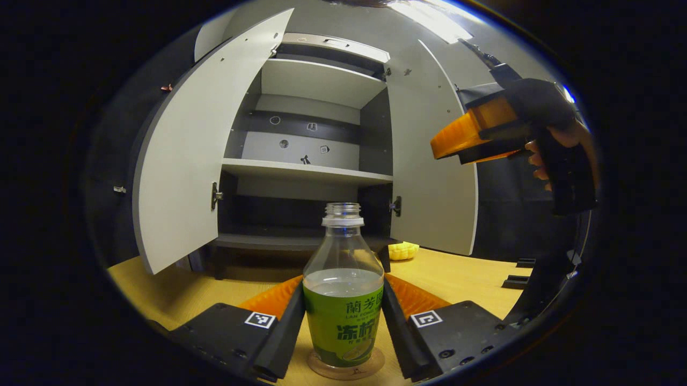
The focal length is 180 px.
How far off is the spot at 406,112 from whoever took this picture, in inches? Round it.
17 in
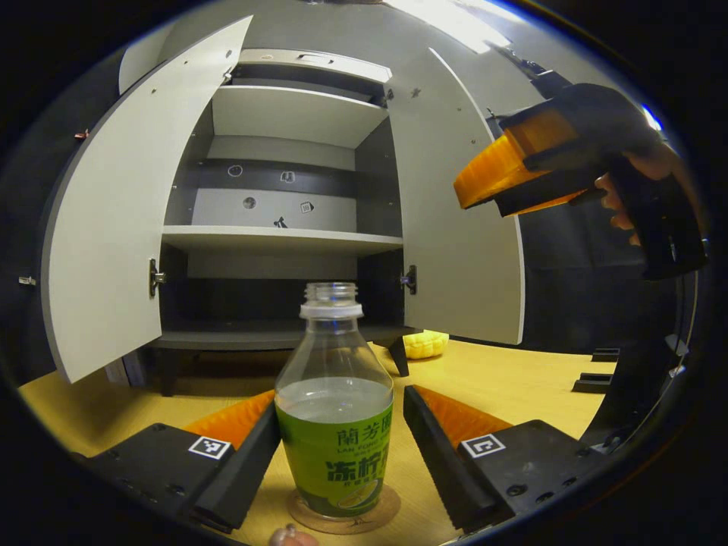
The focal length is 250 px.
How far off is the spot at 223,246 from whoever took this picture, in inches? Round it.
18 in
